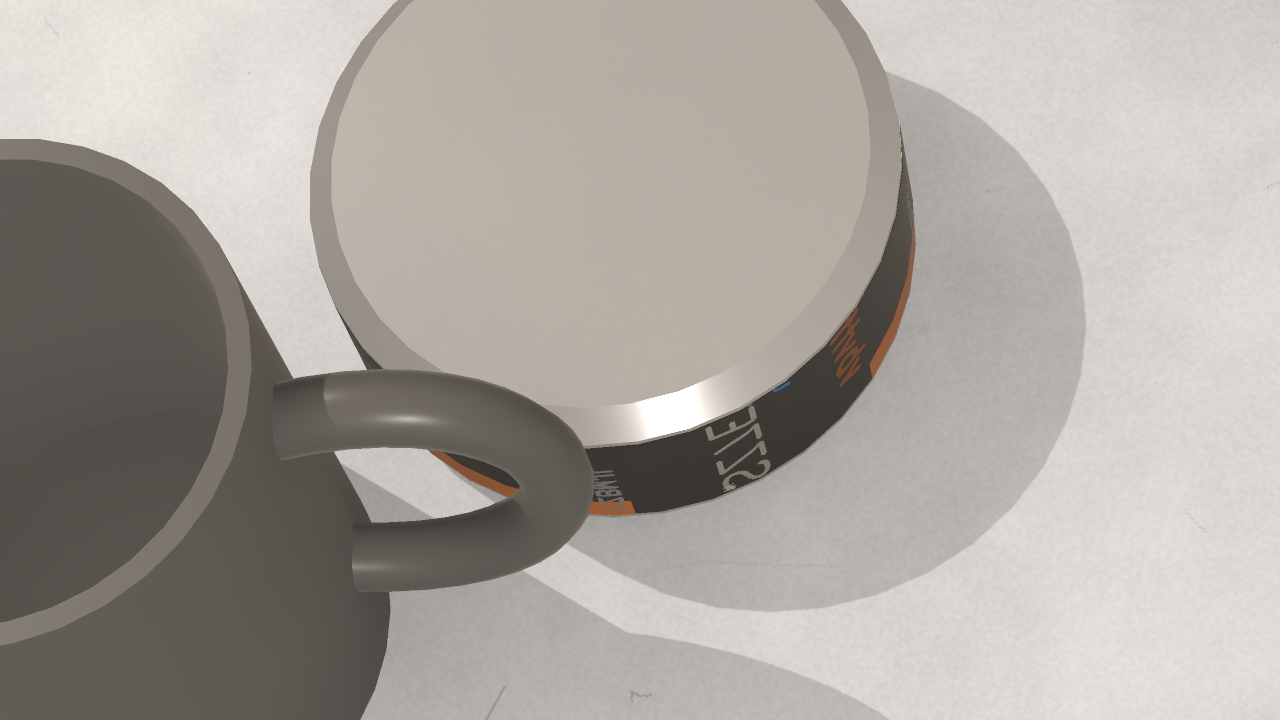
Tell me the distance from the viewpoint to the mug at (263, 503). Depth: 48.8 cm.
If I'm looking through this camera, how far away is the can at (624, 224)? 53.8 cm or so.
Range to the spot at (587, 510)? Its depth is about 51.6 cm.
